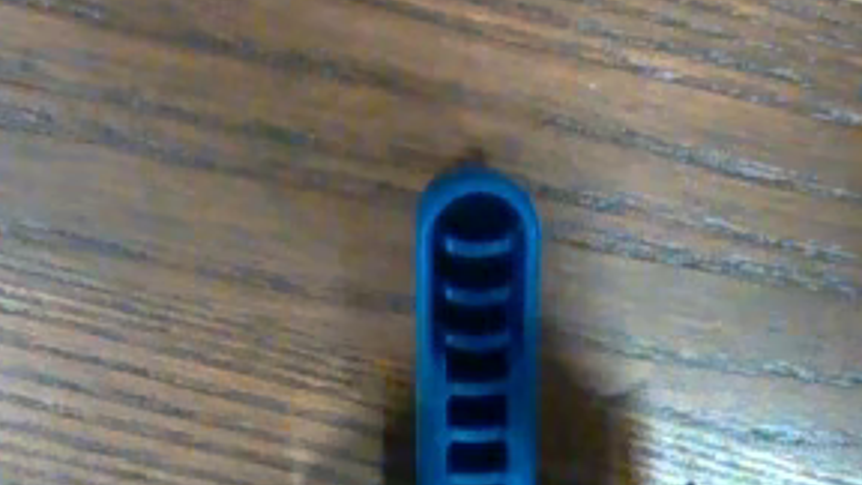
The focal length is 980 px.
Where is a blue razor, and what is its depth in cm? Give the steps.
Pixel: (480, 447)
Opposite edges: (417, 453), (534, 453)
Apparent size = 534 − 417 = 117 px
Physical size ≈ 1.1 cm
Distance from the camera = focal length × physical size ÷ apparent size = 980 × 1.1 ÷ 117 = 9.2 cm
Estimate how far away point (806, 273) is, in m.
0.10
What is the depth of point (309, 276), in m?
0.09
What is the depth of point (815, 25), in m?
0.09
